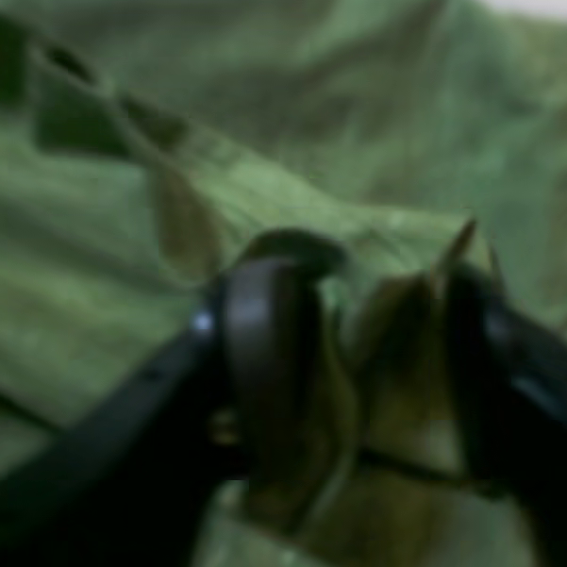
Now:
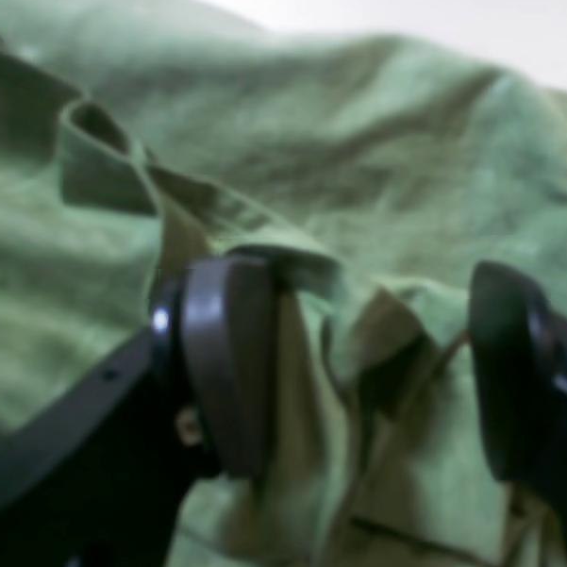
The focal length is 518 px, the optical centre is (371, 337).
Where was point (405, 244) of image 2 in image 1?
[373, 168]
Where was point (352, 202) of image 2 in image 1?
[319, 129]
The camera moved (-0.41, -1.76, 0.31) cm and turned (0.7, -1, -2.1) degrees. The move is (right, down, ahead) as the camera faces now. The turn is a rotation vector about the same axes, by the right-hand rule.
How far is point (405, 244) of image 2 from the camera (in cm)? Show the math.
Same point in image 1: (373, 168)
Lens distortion: small
Without the rotation = (373, 168) rotated by (-0.7, 1, 2.1) degrees = (388, 175)
Disparity in y = 175 − 244 = -69 px
Pixels from centre = 175 − 337 = -162 px
Depth = (focal length × move down − pixels from centre × move ahead) / disparity = (518 × (-1.76) − (-162) × 0.31) / (-69) = (-911.68 − (-50.22)) / (-69) = -861.46 / (-69) = 12.5 cm
